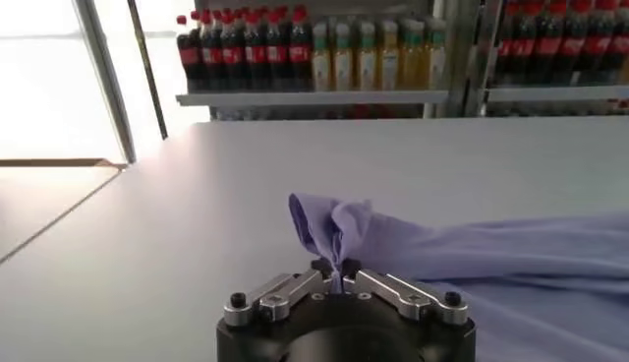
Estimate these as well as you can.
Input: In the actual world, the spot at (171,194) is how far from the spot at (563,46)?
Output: 1177 mm
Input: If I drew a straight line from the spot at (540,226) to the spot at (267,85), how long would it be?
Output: 934 mm
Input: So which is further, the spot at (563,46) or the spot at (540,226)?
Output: The spot at (563,46)
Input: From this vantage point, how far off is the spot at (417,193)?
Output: 350 mm
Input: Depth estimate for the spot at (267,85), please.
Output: 1064 mm
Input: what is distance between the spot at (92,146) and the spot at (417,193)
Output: 2157 mm
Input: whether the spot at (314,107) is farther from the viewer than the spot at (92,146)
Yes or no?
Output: No
